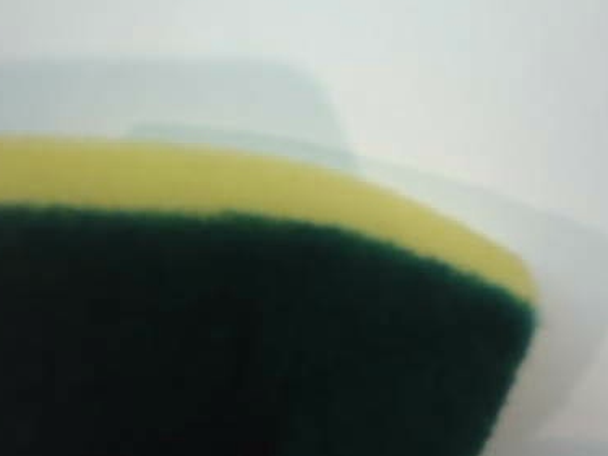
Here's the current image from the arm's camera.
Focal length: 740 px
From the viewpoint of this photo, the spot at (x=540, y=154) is 4 inches away.
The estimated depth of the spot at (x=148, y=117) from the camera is 4 inches.
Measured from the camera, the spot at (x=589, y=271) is 4 inches away.
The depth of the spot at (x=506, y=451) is 4 inches.
